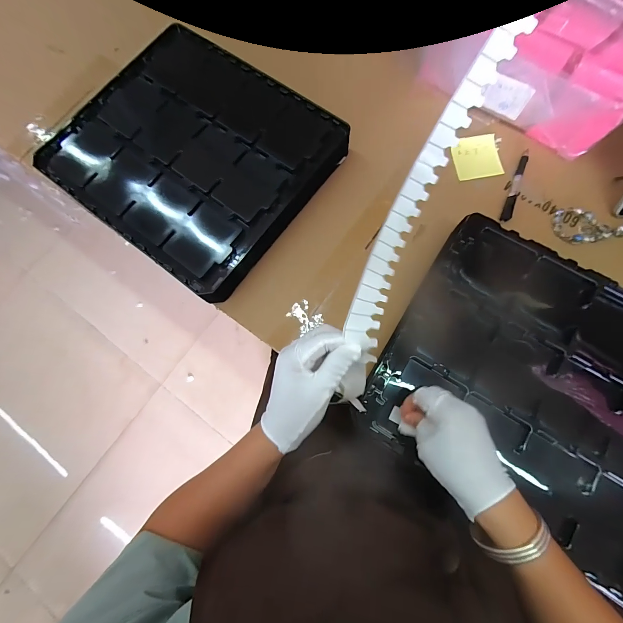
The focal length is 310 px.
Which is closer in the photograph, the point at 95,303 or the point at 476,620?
the point at 476,620

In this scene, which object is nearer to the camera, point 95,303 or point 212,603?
point 212,603

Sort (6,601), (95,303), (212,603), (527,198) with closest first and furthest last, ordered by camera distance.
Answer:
(212,603), (527,198), (6,601), (95,303)

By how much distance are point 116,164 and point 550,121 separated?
66.5 centimetres

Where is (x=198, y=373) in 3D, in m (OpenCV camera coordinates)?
(-0.449, 0.244, 1.213)

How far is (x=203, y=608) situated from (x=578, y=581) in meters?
0.311

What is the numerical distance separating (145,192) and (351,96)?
0.435 m

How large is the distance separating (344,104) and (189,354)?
983 mm

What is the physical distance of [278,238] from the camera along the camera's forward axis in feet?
1.625

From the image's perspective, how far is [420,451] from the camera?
32.4cm

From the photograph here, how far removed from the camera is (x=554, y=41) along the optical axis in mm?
396

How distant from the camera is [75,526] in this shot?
3.686 ft

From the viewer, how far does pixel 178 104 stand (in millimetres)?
495

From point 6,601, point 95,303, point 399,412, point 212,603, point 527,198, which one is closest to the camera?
point 212,603

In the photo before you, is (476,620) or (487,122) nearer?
(476,620)

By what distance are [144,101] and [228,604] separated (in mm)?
650

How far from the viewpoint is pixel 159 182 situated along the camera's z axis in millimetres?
457

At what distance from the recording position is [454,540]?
28.4cm

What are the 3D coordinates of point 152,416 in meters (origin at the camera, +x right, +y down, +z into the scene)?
(-0.628, 0.416, 1.209)

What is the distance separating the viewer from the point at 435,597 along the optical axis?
237 mm

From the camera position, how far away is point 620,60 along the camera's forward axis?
37.6 centimetres

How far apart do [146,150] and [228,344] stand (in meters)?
0.829

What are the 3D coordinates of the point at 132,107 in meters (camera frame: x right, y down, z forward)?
(-0.289, -0.329, 0.494)
